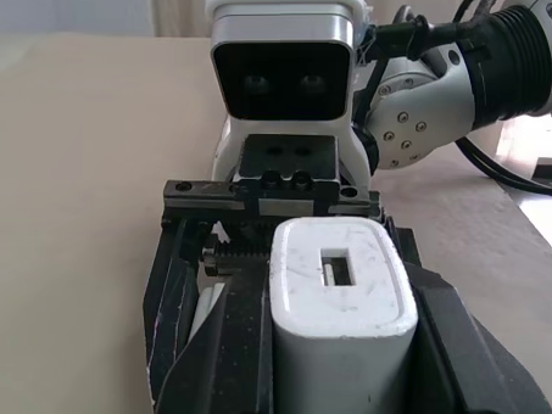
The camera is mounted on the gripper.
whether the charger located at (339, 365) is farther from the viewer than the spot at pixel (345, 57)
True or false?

false

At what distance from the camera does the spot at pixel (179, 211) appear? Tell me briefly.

16.9 cm, roughly.

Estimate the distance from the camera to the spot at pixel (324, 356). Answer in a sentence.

I'd estimate 6.8 cm.

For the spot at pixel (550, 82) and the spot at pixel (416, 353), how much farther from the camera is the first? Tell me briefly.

Around 17.1 cm, I think.

